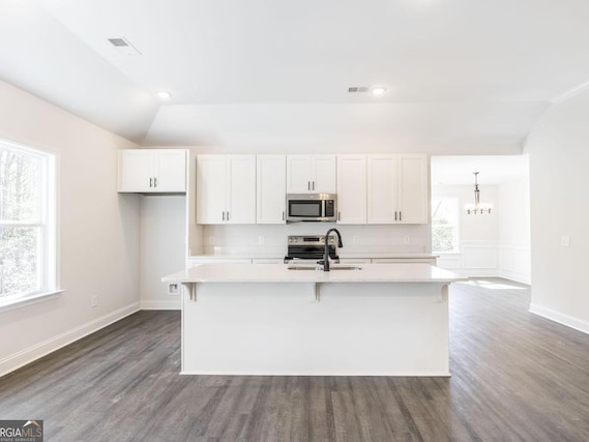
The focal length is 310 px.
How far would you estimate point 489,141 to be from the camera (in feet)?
15.9

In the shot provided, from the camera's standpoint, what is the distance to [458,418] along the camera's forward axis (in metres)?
2.02

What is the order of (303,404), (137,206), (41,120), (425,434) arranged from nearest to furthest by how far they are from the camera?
1. (425,434)
2. (303,404)
3. (41,120)
4. (137,206)

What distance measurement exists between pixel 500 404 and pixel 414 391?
0.58m

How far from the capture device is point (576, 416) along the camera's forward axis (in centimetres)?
201

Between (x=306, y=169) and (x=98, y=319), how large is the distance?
11.2 feet

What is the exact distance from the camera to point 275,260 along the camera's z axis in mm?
4540

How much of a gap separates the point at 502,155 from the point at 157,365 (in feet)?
18.1

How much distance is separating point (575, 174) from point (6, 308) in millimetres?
6253

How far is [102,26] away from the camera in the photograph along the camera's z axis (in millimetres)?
2595

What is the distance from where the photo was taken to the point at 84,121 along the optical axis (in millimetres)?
3884

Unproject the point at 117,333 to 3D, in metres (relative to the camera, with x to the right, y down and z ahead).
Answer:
(-2.14, 1.37, 3.89)

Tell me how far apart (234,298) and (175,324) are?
191 centimetres

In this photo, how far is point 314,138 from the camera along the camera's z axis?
4.91 meters

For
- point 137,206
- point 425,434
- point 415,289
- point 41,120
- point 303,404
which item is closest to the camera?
point 425,434

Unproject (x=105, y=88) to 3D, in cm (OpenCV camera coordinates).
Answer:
(-208, -146, 355)

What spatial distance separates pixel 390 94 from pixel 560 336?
3476mm

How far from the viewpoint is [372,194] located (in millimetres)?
4627

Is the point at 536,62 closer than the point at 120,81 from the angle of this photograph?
Yes

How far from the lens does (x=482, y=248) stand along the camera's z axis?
772cm

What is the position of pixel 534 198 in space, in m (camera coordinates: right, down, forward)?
(3.55, -0.34, 4.45)

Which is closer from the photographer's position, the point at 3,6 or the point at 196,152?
the point at 3,6

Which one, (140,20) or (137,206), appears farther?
(137,206)
